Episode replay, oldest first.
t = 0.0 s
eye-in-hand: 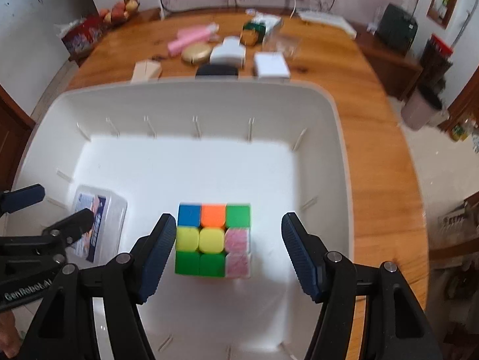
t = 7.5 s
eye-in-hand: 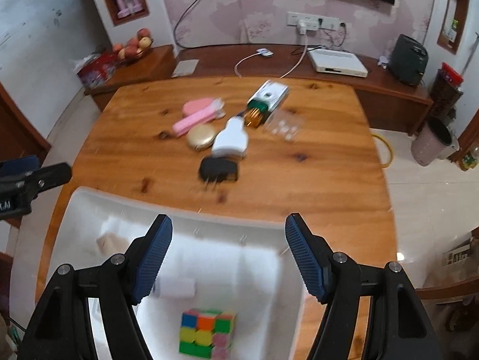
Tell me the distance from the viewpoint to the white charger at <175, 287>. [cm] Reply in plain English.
The depth is 21.7 centimeters.

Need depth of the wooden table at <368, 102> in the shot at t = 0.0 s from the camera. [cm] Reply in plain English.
Looks like 26.2 centimeters.

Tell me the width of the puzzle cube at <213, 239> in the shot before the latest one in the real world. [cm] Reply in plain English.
About 1.8 centimeters, judging by the image.

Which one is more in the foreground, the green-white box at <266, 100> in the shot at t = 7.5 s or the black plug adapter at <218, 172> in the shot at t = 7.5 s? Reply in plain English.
It's the black plug adapter.

